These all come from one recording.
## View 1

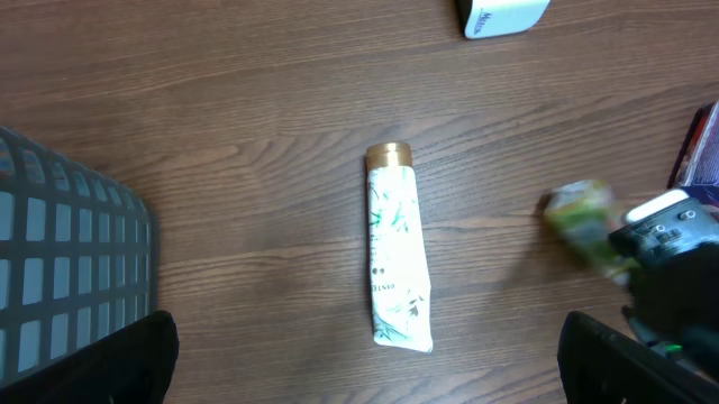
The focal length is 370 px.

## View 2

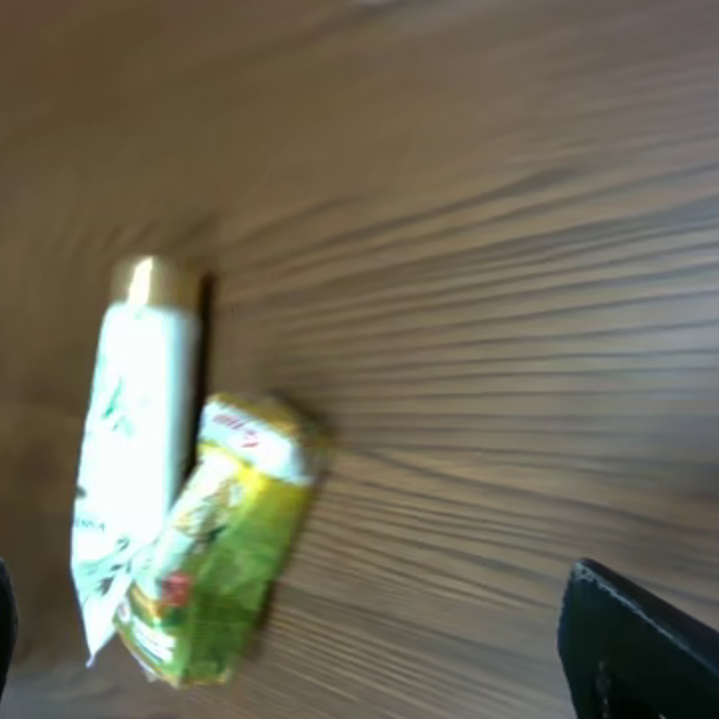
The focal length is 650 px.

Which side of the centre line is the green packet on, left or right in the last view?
Left.

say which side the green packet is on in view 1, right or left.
Right.

